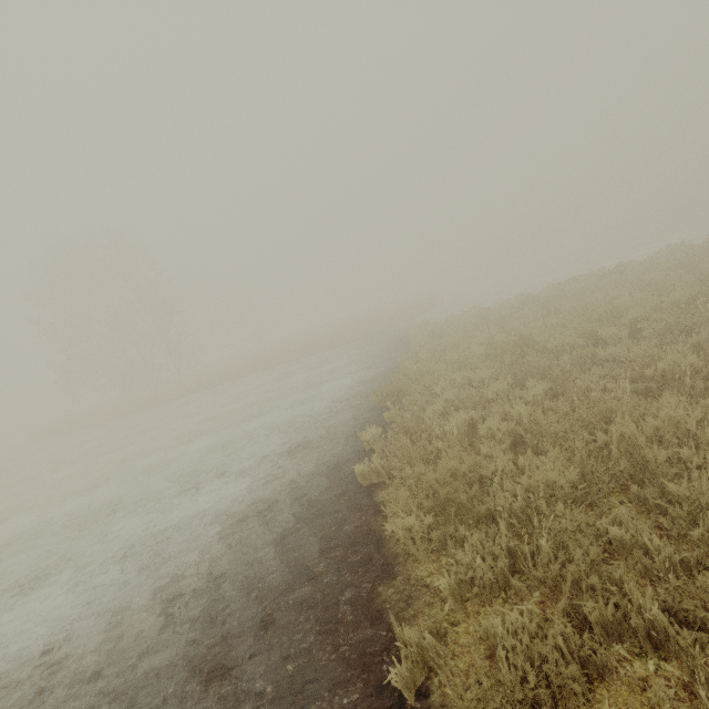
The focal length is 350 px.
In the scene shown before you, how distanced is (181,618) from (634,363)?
6909 mm

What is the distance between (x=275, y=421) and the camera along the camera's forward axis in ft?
37.4

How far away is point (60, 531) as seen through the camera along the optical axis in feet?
27.4

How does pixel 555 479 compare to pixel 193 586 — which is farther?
pixel 193 586

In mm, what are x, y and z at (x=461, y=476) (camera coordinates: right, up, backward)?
(1247, -1428, -4137)

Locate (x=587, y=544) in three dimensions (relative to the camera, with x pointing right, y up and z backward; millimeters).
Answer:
(1656, -1349, -2518)

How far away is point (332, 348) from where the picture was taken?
25859 mm

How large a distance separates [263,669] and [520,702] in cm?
217

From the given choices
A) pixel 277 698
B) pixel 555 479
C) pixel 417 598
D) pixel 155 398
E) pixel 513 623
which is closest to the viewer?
pixel 513 623

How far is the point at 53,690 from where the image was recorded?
3.72 m

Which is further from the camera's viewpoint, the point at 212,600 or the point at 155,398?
the point at 155,398

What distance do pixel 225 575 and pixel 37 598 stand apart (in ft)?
12.2

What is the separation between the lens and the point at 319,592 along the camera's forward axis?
12.4ft

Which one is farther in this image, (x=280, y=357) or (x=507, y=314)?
(x=280, y=357)

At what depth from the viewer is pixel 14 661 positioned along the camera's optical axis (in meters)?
4.38

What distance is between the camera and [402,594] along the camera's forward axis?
3398mm

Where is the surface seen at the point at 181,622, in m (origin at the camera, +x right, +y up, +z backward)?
(-1.98, -3.06, -4.05)

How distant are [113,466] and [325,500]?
11376 mm

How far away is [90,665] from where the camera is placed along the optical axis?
3896 mm

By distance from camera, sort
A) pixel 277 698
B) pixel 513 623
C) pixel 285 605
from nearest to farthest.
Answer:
pixel 513 623
pixel 277 698
pixel 285 605

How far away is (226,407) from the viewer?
1712 centimetres
